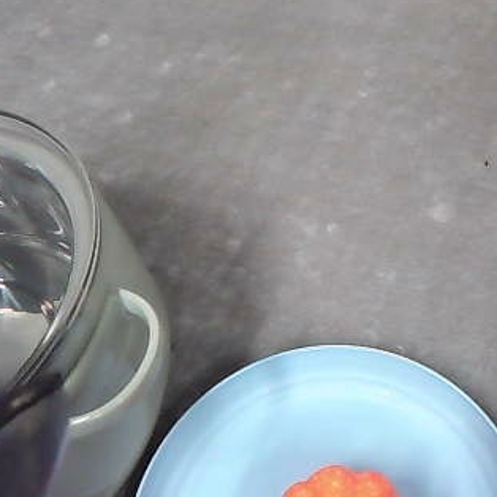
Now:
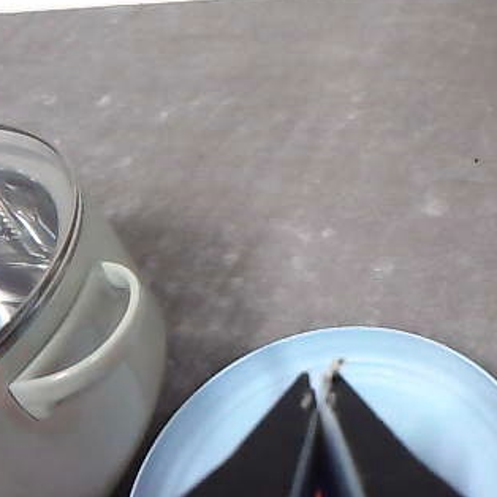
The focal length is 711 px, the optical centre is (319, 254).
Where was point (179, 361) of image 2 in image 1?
[180, 354]
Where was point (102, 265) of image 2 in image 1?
[119, 291]
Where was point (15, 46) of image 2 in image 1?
out of view
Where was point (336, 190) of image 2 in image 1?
[343, 180]
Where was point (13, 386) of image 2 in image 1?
hidden
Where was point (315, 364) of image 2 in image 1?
[316, 376]
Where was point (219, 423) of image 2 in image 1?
[219, 427]
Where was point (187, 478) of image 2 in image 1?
[187, 481]
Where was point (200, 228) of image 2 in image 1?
[202, 207]
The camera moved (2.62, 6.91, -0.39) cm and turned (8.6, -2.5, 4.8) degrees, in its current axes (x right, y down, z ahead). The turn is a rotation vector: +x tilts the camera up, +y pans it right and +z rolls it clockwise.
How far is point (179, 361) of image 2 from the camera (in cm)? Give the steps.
Match in image 1: (180, 354)
Lens distortion: small
Corrected for the turn = (180, 354) rotated by (-8.6, 2.5, -4.8) degrees = (221, 475)
Parallax in y = 475 - 361 = 114 px
Pixels from centre = 475 - 254 = 221 px
Depth = (focal length * move down - pixels from centre * move ahead) / parallax = (711 * 6.91 - 221 * (-0.39)) / 114 = (4913.01 - (-86.19)) / 114 = 4999.2 / 114 = 43.9 cm
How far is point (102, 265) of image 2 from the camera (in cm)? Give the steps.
Match in image 1: (119, 291)
Lens distortion: small
Corrected for the turn = (119, 291) rotated by (-8.6, 2.5, -4.8) degrees = (157, 414)
Parallax in y = 414 - 265 = 149 px
Pixels from centre = 414 - 254 = 160 px
Depth = (focal length * move down - pixels from centre * move ahead) / parallax = (711 * 6.91 - 160 * (-0.39)) / 149 = (4913.01 - (-62.4)) / 149 = 4975.41 / 149 = 33.4 cm
